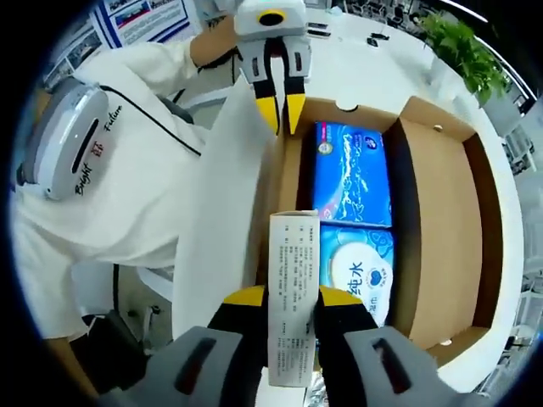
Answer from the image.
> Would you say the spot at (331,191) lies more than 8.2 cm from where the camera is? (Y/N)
Y
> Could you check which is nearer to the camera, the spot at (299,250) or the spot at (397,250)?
The spot at (299,250), by the look of it.
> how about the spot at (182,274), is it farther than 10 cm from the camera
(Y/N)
Y
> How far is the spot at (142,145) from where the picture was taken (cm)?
21.4 cm.
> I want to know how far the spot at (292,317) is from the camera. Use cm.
Around 8.6 cm.
